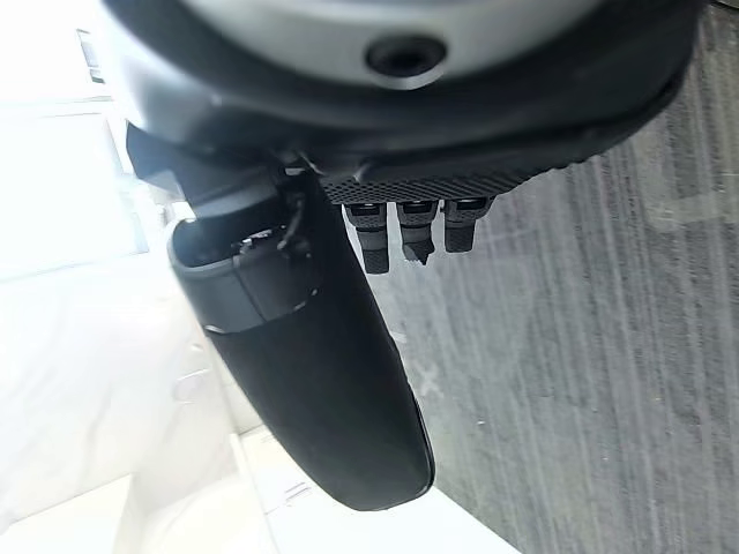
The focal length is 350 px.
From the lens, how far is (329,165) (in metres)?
0.06

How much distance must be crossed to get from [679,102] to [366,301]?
0.66 m

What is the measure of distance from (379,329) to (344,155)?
0.05m

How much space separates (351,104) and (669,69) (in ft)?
0.16

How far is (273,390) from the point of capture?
72mm

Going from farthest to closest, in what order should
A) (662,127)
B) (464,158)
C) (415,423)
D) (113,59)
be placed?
(662,127)
(415,423)
(464,158)
(113,59)

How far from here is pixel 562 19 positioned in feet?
0.14

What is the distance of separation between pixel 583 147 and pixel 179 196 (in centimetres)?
7.4

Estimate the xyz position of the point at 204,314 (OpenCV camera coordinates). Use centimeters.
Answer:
(-3.5, 0.5, 7.4)

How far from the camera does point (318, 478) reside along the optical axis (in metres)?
0.09

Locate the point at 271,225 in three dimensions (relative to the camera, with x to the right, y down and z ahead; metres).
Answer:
(-0.021, -0.014, 0.073)

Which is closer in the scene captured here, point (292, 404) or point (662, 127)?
point (292, 404)

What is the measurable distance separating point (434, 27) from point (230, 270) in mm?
55

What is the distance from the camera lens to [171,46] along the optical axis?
43mm

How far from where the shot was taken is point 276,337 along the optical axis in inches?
2.76

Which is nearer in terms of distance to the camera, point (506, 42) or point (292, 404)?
point (506, 42)

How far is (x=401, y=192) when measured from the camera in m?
0.11

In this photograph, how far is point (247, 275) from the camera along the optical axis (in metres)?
0.07

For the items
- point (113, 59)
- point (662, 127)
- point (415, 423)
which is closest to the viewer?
point (113, 59)

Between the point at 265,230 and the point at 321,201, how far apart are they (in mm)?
15

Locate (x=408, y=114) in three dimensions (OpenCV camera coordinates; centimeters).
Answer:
(0.6, -2.6, 5.2)

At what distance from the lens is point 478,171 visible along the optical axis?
0.229ft

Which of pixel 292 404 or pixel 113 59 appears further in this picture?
pixel 292 404
